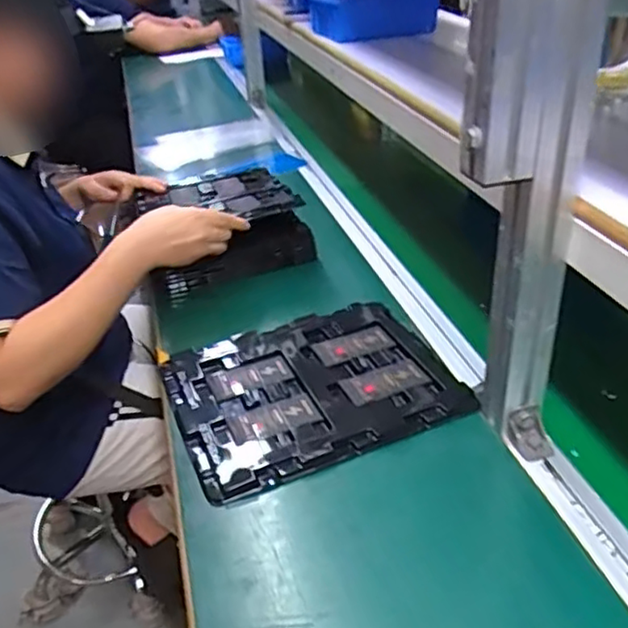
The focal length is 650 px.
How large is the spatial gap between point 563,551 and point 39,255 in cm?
66.9

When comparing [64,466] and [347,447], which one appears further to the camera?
[64,466]

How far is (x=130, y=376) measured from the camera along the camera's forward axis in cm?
100.8

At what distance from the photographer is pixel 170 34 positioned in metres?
2.133

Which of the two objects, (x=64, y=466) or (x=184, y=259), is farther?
(x=64, y=466)

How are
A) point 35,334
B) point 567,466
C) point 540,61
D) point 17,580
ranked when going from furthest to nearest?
point 17,580 → point 35,334 → point 567,466 → point 540,61

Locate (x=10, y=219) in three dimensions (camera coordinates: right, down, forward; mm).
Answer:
(-367, -114, 780)

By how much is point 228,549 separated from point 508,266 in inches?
12.67

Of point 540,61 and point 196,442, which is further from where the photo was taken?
point 196,442

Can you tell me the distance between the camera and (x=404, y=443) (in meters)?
0.598

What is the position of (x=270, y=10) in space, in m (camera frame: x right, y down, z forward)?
(-0.097, -0.671, 1.429)

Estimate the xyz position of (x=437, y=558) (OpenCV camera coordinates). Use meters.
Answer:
(0.094, 0.187, 0.495)

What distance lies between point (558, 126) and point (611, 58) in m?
0.340

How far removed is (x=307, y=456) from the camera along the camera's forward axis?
0.588m

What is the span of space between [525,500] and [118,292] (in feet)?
1.673

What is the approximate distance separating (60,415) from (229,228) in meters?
0.400

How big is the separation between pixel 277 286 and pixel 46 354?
1.013 feet

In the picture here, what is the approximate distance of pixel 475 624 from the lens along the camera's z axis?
450mm

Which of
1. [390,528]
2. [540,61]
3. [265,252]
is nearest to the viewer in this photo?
[540,61]

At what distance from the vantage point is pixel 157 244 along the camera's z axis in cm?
78.4

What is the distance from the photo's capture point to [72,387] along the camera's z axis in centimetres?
97.4

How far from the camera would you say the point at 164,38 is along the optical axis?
2.196 metres

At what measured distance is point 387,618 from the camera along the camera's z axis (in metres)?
0.459
